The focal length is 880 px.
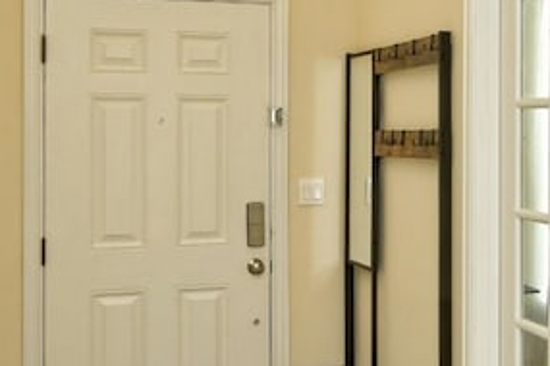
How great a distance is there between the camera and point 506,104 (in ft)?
8.86

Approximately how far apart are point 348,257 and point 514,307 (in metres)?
1.18

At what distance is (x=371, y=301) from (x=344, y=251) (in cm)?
31

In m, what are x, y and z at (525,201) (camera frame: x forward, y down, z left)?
(2.63, 0.06, -0.76)

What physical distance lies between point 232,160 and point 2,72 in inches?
38.0

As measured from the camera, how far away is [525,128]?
2.61 meters

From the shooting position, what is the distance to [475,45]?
2.73m

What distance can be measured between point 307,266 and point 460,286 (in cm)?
106

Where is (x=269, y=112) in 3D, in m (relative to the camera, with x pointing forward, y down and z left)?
(3.76, -0.30, 0.02)

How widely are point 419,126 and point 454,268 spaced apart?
21.6 inches

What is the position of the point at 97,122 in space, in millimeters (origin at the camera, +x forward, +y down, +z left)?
(3604, -247, 705)

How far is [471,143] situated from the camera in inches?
109

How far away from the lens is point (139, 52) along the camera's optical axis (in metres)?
3.62

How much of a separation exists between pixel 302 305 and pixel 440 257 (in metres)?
1.05

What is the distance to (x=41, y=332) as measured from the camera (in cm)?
360

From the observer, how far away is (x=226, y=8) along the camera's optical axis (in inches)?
145

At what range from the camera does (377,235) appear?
139 inches

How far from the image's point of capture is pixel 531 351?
2.63 meters

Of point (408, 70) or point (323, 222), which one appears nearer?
point (408, 70)
